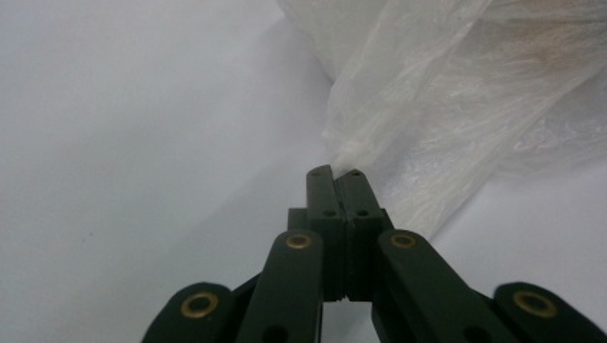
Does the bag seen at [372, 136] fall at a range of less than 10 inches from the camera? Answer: Yes
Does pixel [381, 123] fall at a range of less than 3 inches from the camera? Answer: No
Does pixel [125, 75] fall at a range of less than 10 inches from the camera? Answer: Yes
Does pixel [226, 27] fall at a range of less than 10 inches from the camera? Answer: Yes
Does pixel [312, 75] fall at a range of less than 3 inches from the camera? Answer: No
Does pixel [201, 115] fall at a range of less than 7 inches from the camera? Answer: Yes
